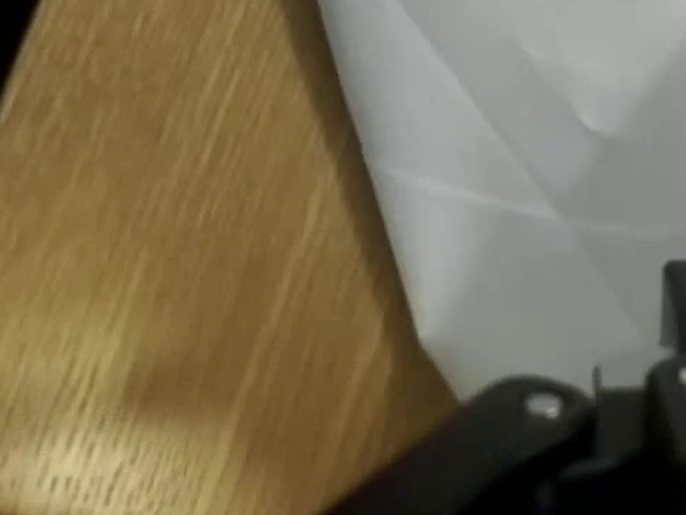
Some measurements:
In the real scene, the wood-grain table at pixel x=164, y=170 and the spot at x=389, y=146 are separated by 6 cm, point to point.
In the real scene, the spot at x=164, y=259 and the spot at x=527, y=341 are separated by 9 cm, point to point.
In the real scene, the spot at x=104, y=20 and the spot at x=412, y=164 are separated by 9 cm, point to point.
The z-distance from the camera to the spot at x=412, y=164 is 25 cm.
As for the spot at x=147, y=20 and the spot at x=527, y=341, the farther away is the spot at x=147, y=20.
